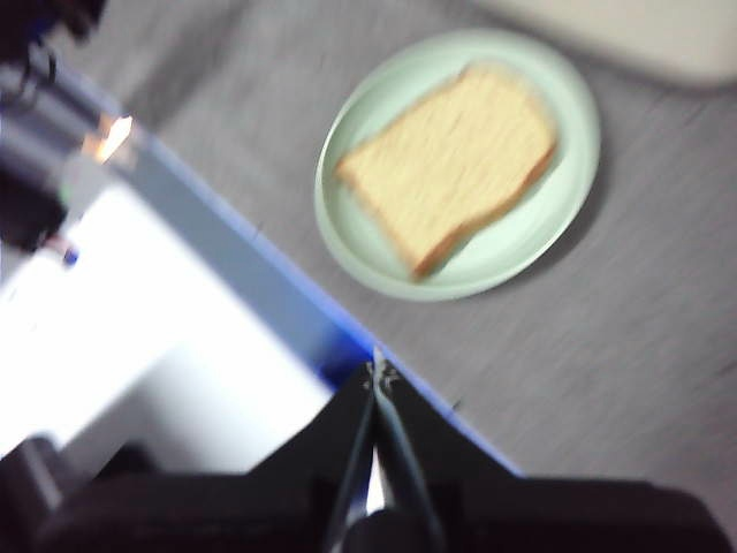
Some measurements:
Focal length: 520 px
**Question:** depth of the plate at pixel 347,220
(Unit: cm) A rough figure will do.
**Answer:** 40 cm, roughly.

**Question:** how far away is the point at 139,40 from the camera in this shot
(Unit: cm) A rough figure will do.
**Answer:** Looks like 55 cm.

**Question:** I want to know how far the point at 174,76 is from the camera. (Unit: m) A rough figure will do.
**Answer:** Estimated at 0.52 m.

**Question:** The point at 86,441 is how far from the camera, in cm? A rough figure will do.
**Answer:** Depth: 42 cm.

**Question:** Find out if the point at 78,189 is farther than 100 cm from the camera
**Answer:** No.

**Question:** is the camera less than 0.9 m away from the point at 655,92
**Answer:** Yes.

